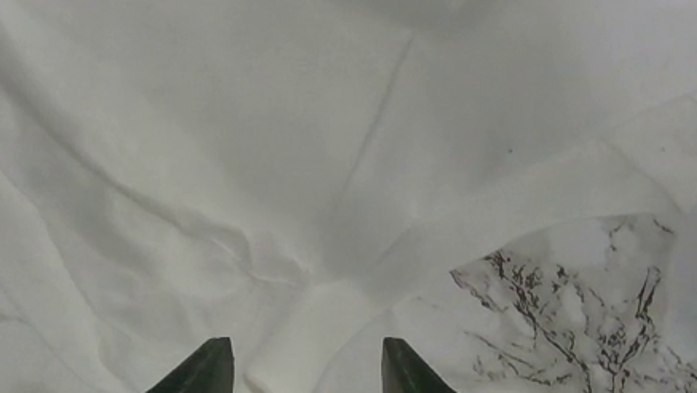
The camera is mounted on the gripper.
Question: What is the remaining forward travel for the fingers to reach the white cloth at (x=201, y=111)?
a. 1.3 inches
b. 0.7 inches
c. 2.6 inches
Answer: c

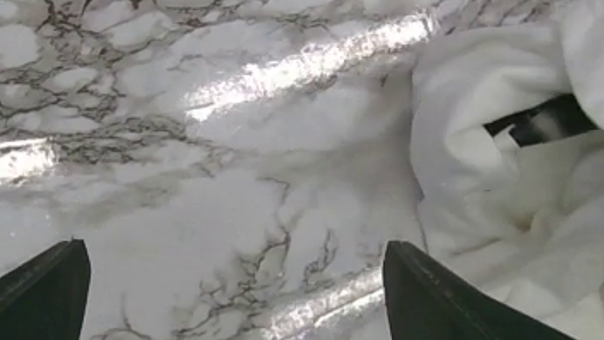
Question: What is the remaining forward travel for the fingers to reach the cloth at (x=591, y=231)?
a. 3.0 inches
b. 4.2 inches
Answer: b

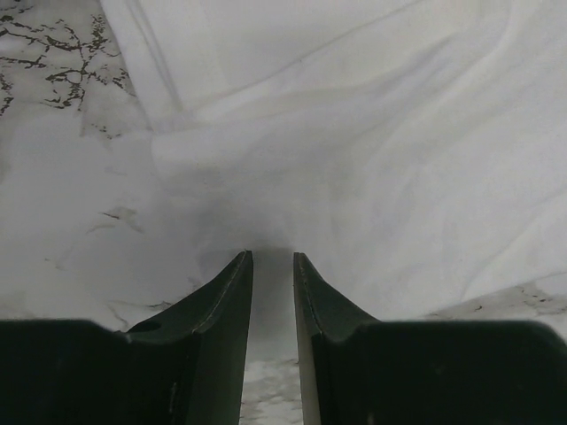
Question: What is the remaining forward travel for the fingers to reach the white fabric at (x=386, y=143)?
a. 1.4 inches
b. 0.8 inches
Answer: a

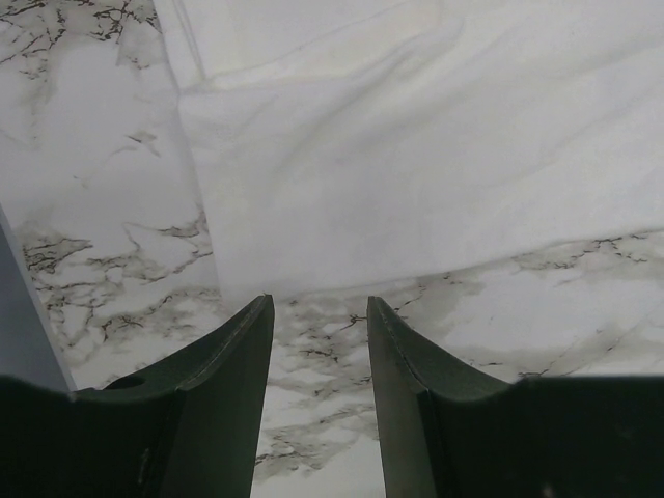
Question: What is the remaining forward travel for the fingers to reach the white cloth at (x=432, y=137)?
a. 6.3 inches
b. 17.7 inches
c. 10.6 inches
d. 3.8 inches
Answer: d

